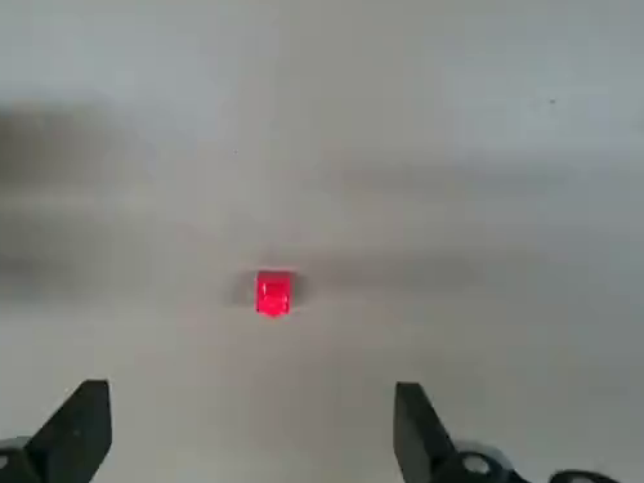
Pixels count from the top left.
Q: Tell me the distance from the camera to the red block seen at (272,293).
(a) 12.2 centimetres
(b) 23.6 centimetres
(c) 89.0 centimetres
(d) 45.8 centimetres
A: (d)
